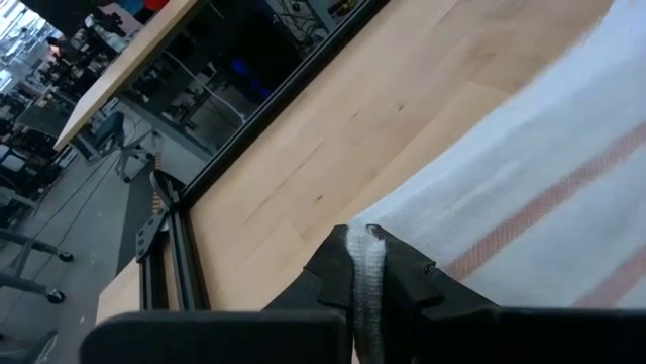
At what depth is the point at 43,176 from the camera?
3676mm

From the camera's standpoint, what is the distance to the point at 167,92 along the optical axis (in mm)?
2247

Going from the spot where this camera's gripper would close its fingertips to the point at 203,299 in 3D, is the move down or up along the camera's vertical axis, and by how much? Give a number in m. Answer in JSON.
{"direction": "down", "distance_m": 0.096}

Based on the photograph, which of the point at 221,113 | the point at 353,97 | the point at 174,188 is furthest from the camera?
the point at 221,113

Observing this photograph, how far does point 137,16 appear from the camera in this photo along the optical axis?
7.263 ft

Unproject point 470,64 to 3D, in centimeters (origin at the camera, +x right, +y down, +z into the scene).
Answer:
(12.8, -10.7, 28.7)

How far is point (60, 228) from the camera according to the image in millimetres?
3603

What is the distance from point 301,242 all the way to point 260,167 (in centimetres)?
14.9

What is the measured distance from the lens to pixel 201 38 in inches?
88.27

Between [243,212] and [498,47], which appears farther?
[243,212]

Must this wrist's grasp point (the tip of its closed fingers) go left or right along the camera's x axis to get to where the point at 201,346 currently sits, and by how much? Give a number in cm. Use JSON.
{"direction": "left", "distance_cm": 2.4}

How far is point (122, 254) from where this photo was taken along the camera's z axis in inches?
88.10

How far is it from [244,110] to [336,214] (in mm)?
2353

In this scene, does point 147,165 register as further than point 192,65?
Yes

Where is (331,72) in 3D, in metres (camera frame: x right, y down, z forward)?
(0.008, -0.148, 0.430)

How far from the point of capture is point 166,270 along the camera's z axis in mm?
408

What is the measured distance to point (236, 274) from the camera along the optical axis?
329 millimetres

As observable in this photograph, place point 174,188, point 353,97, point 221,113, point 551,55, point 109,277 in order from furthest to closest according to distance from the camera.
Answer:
point 221,113
point 109,277
point 174,188
point 353,97
point 551,55

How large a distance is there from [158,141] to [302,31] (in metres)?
1.817

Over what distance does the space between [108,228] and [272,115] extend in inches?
111.90

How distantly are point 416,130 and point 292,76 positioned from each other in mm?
246

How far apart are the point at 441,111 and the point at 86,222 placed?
12.440ft

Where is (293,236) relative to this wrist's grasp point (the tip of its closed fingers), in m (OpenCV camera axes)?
(-0.041, 0.029, 0.199)

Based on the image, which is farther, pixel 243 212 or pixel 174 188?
pixel 174 188

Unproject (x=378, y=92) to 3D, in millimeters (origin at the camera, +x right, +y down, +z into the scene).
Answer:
(56, -98, 347)

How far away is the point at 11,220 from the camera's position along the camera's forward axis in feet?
11.452

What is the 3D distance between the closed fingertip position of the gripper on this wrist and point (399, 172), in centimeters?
17.3
